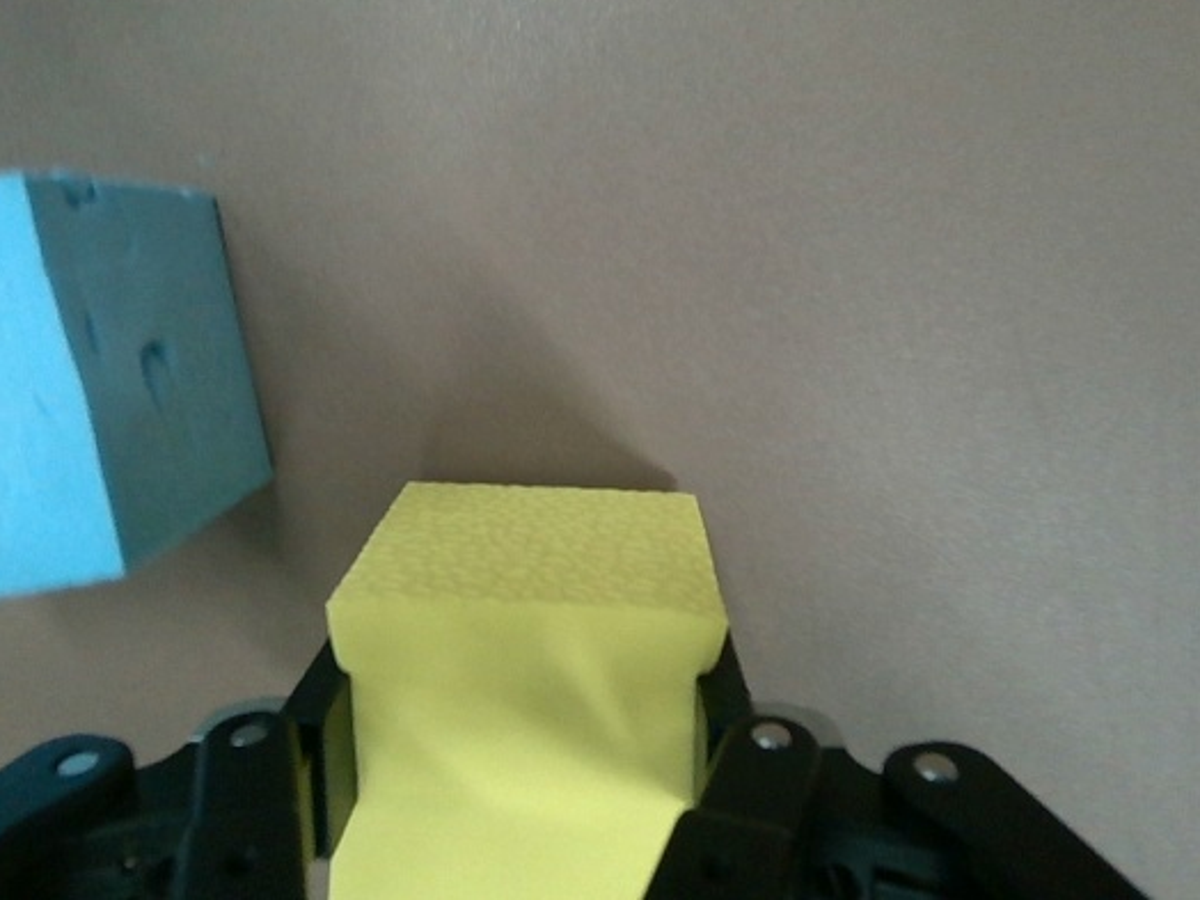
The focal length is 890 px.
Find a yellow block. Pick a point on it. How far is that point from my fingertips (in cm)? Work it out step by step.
Where the fingertips would meet: at (533, 695), depth: about 16.4 cm
Yellow block: at (527, 635), depth: about 13.0 cm
Ahead = object depth - fingertip depth = 13.0 - 16.4 = -3.4 cm
Right of the fingertips: about 0.1 cm
Down from the fingertips: about -2.2 cm
Straight-line distance = sqrt(ahead^2 + right^2 + down^2) = sqrt((-3.4)^2 + 0.1^2 + (-2.2)^2) = 4.1 cm
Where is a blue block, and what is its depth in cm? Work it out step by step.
Pixel: (56, 420)
Edge pixels: (4, 175), (66, 585)
Size in pixels = sqrt((66 - 4)^2 + (585 - 175)^2) = 415 px
Real size: about 6.0 cm
Distance from the camera = focal length * real size / size in pixels = 890 * 6.0 / 415 = 12.9 cm
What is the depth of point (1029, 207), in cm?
18.3
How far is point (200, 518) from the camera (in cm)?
15.6
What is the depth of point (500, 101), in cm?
18.1
